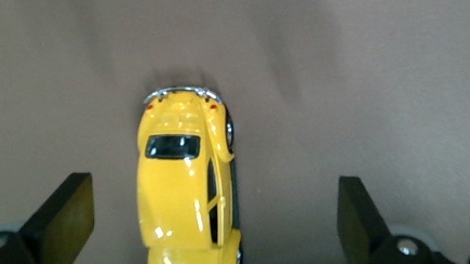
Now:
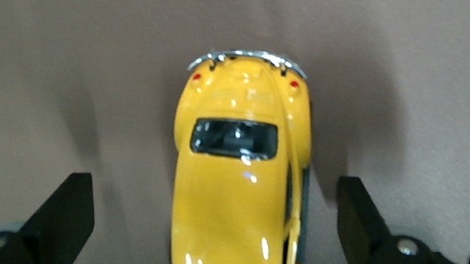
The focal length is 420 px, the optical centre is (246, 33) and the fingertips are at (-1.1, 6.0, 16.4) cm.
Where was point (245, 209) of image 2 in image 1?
[183, 194]
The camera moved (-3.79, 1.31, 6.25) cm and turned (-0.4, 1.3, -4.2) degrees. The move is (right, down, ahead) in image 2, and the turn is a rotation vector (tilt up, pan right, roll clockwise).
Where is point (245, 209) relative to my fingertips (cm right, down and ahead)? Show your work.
Same point in image 1: (183, 194)
Lens distortion: small
With the camera's turn undone = (183, 194) rotated by (0.4, -1.3, 4.2) degrees = (162, 186)
Disparity in x = 162 - 245 = -83 px
Pixels from centre = 162 - 246 = -84 px
Depth = (focal length · move right - pixels from centre · move ahead) / disparity = (420 · (-3.79) - (-84) · 6.25) / (-83) = (-1591.8 - (-525)) / (-83) = -1066.8 / (-83) = 12.9 cm
Right of the camera = (x - centre x) · depth / focal length = (245 - 246) · 12.9 / 420 = 0.0 cm
Down from the camera = (y - centre y) · depth / focal length = (209 - 33) · 12.9 / 420 = 5.4 cm
From the fingertips = (right, down, depth) - fingertips = (0.0, 5.4, 12.9) - (-1.1, 6.0, 16.4) = (1.1, -0.6, -3.5) cm
Between the fingers? maybe
